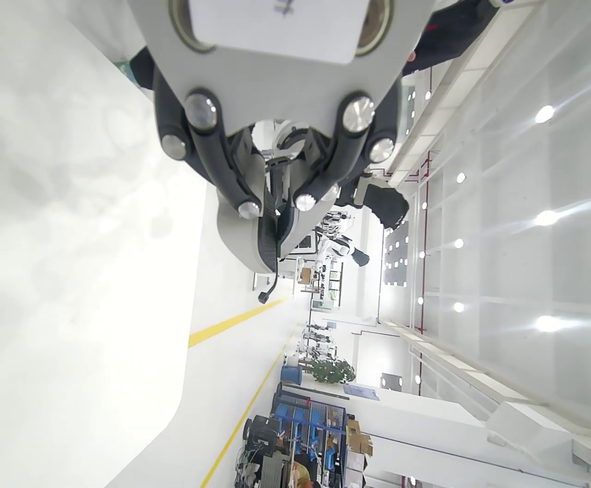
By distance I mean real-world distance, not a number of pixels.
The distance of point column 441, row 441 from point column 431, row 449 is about 0.8ft.
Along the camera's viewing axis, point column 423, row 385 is 20.2ft out.
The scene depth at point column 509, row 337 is 12.8ft.
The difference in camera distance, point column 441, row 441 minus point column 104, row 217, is 12.0ft.
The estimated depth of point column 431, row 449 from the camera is 12.9ft.
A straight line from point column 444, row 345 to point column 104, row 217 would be 23.8ft long.
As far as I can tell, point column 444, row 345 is 17.7ft from the camera.
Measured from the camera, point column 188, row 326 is 1.5ft away.
